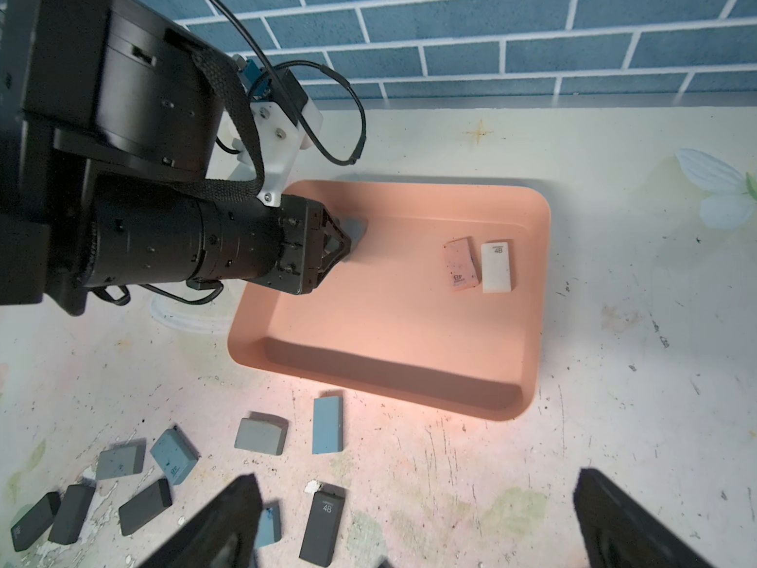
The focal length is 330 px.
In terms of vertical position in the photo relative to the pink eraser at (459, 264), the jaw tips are further down.
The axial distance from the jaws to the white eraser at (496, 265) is 22.8 centimeters.
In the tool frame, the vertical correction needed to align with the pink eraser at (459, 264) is 2.9 centimeters down.
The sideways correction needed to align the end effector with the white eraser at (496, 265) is 8.1 centimeters to the right.
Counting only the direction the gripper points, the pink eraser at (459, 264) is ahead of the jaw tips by 23.8 centimeters.
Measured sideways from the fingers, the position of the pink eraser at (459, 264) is 4.8 centimeters to the right.
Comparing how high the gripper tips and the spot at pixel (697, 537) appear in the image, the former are higher.
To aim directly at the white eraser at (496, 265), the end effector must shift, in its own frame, down.
